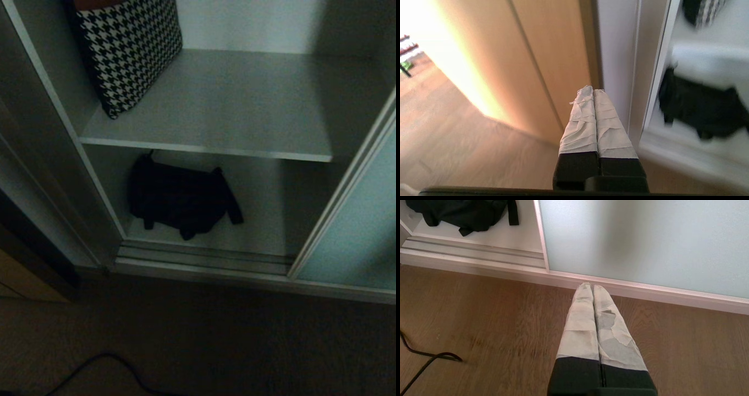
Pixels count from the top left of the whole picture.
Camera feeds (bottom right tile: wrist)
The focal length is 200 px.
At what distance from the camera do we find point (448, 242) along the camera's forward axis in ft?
2.59

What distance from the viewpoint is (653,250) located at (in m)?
0.58

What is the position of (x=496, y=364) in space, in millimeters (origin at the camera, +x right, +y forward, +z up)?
(-254, 646, -217)

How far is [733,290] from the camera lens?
0.69 meters

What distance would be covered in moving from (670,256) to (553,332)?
0.44 metres

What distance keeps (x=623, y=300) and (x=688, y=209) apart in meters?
0.38

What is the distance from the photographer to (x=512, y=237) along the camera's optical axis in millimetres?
803

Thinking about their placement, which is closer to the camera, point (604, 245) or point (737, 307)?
point (604, 245)

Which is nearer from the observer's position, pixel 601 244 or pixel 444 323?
pixel 601 244

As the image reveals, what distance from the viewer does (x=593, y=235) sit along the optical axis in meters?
0.56

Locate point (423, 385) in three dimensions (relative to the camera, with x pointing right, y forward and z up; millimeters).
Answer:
(-468, 613, -274)

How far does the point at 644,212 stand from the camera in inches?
18.62

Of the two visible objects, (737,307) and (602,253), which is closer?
(602,253)

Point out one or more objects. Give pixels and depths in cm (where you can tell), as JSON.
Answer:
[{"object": "brown wooden floor", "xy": [479, 328], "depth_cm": 69.9}, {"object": "thin black cable", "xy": [417, 352]}]

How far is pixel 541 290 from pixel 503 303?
0.15 m

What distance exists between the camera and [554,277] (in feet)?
2.46

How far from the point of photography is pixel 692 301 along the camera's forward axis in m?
0.73

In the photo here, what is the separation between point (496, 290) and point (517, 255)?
0.509 feet
